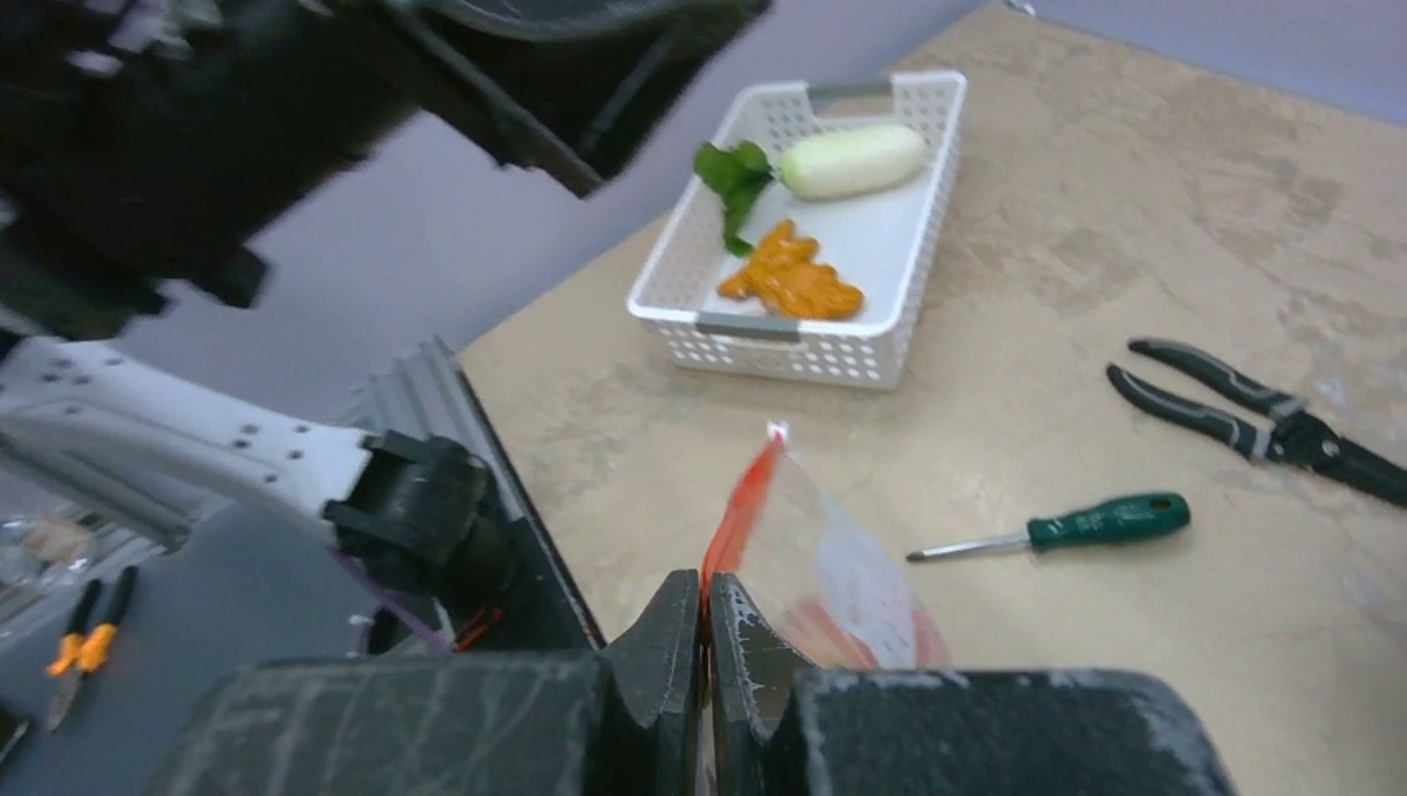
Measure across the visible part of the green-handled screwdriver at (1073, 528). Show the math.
Physical size ≈ 16.1 cm
Opposite edges: (906, 556), (1189, 509)
Apparent size = √((1189 − 906)² + (556 − 509)²) = 287 px
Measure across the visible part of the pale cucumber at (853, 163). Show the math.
Physical size ≈ 5.8 cm
Opposite edges: (848, 129), (858, 193)
Apparent size = √((858 − 848)² + (193 − 129)²) = 65 px
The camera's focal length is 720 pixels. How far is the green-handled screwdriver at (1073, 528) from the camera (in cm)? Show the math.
Distance = focal length × physical size / apparent size = 720 × 16.1 / 287 = 40.4 cm
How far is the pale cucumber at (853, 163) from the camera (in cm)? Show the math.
Distance = focal length × physical size / apparent size = 720 × 5.8 / 65 = 64.2 cm
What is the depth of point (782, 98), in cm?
67.4
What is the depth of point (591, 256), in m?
0.773
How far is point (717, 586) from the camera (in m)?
0.126
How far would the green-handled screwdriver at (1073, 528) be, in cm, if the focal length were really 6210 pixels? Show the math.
Distance = focal length × physical size / apparent size = 6210 × 16.1 / 287 = 348.4 cm
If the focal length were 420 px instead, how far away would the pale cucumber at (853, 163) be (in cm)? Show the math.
Distance = focal length × physical size / apparent size = 420 × 5.8 / 65 = 37.5 cm
